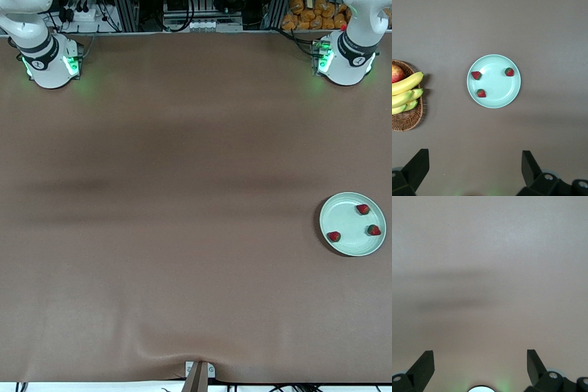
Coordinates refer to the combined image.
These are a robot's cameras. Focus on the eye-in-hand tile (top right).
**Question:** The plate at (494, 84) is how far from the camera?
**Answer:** 60.9 cm.

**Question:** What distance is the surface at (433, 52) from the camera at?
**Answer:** 59.7 cm.

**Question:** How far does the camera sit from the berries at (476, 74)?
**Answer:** 58.0 cm.

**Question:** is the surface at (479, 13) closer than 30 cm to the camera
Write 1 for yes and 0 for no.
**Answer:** 0

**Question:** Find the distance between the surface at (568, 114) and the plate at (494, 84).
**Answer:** 31.5 cm.

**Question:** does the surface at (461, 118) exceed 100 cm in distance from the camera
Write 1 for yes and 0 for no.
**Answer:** 0

